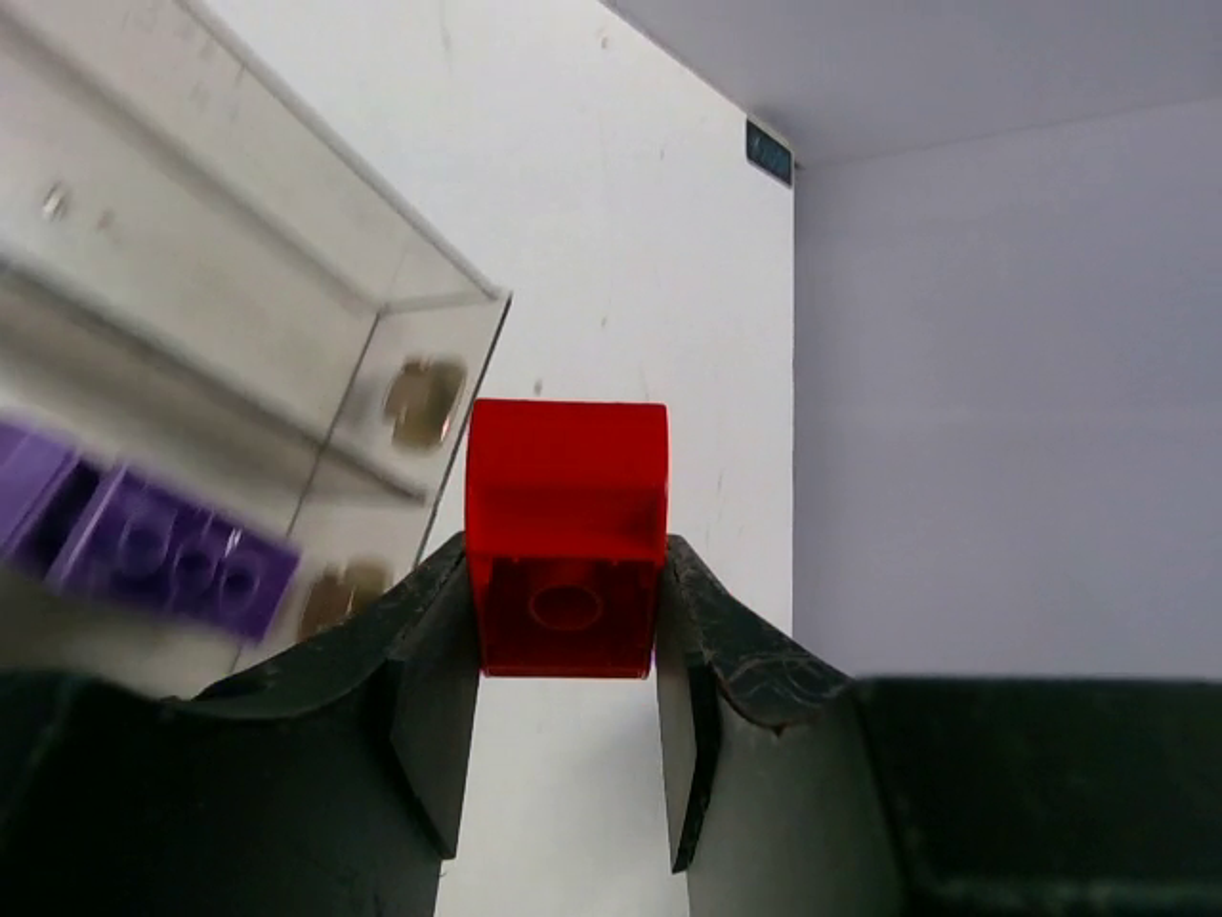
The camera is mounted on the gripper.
Is the width of the red lego located at (566,476) under 2 in? Answer yes or no. Answer: yes
Is the width of the purple lego located at (149,549) under 0.61 in? Answer yes or no. Answer: no
Would getting the red lego located at (566,476) to the small dark label involve moving it closer to the camera or farther from the camera? Answer: farther
Given that the red lego located at (566,476) won't move, must the small dark label go left or right to reach it? Answer: left
In camera-relative terms, what left/right, up/down and forward/back movement carries the small dark label located at (770,153) to the position of the purple lego located at (149,549)? Use inches. Answer: 10.3 in left, then 11.3 in down, then 17.8 in back
Is the red lego located at (566,476) located up or down from the small dark label, as seen in the picture? Answer: down
